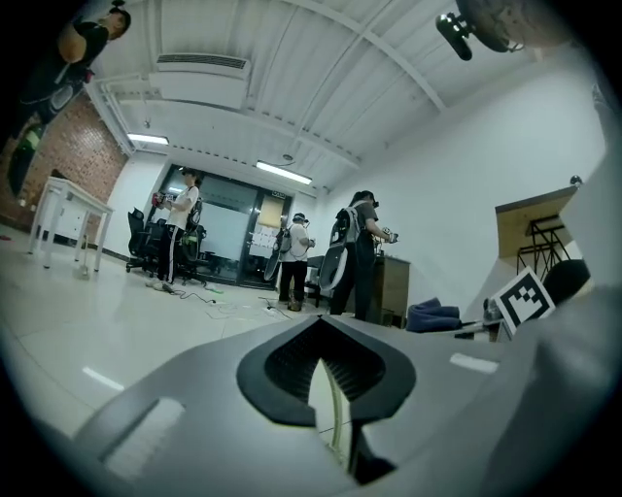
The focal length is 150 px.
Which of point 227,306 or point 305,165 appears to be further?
point 305,165

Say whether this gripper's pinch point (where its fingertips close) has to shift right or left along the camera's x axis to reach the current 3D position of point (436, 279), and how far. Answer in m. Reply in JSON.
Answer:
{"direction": "right", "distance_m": 1.192}

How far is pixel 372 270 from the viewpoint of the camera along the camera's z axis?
4.267ft

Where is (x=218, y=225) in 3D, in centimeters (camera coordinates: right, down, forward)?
(-230.4, -48.9, 311.3)

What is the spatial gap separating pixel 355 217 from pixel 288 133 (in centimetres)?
198.0

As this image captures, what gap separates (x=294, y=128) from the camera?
212.5 cm

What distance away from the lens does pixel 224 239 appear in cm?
313.8

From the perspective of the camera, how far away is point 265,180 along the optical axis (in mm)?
3487

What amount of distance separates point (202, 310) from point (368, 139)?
11.162 ft

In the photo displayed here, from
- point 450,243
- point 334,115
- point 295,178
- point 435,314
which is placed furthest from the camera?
point 295,178

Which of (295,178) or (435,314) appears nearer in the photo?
(435,314)

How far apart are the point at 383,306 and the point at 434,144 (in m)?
2.082

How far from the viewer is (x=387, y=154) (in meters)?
2.100

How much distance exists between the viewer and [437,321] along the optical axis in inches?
6.28

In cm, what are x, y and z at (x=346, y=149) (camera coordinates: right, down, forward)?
(61.6, -191.2, 254.3)

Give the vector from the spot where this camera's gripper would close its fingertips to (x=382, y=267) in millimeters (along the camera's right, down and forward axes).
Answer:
(634, 150, 1211)

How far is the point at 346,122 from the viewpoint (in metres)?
1.993

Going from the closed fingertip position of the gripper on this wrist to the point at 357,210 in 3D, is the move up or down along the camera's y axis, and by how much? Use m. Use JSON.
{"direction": "up", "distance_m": 0.415}

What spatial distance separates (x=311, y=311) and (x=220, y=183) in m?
3.737

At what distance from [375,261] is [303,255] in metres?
1.007

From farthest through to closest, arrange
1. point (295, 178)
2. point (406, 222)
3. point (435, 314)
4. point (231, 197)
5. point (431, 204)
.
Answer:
1. point (231, 197)
2. point (295, 178)
3. point (406, 222)
4. point (431, 204)
5. point (435, 314)

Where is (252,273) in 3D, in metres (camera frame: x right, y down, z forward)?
(-1.487, 0.644, 3.290)

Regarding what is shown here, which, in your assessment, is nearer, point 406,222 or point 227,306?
point 227,306

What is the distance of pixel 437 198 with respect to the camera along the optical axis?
130.3 cm

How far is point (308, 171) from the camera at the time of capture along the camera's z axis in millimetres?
3295

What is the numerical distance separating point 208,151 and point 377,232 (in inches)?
159.50

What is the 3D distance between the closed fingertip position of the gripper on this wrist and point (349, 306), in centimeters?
169.7
